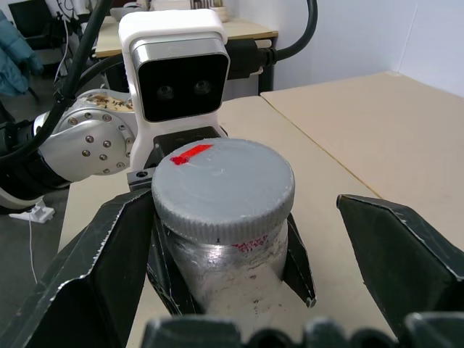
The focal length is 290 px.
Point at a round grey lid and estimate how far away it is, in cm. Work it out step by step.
Position in the image: (225, 191)
Endpoints: (152, 191), (294, 191)
Size in pixels = 294 − 152 = 142 px
Physical size ≈ 4.3 cm
Distance from the camera = focal length × physical size / size in pixels = 290 × 4.3 / 142 = 8.8 cm
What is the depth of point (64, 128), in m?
0.188
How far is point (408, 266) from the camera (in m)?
0.067
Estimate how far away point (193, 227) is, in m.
0.077
